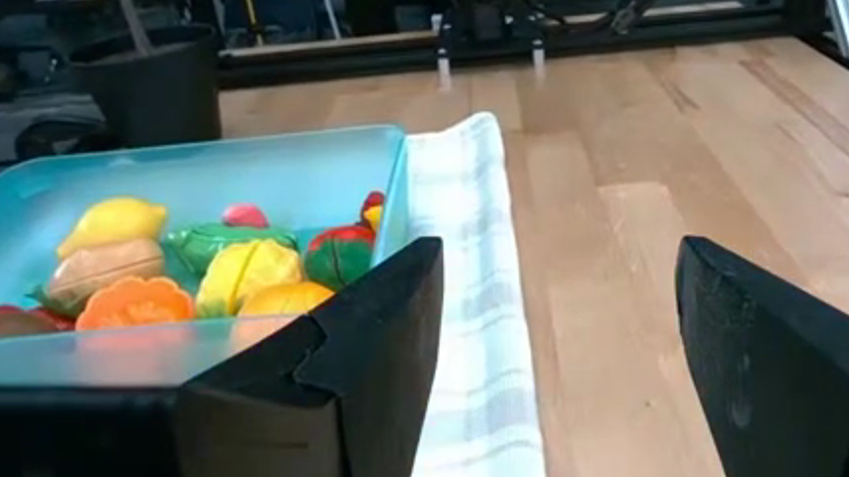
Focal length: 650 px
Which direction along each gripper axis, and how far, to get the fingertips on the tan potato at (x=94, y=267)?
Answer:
Move the gripper 0.242 meters to the left, 0.127 meters down and 0.219 meters forward.
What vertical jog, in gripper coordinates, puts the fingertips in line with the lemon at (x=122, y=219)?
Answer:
The gripper's vertical error to the lemon at (x=122, y=219), expressed in its own frame, is 0.111 meters down.
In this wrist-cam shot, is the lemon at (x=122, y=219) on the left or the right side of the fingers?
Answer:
The lemon at (x=122, y=219)? left.
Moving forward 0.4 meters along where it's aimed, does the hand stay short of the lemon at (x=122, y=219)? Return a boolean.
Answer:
False
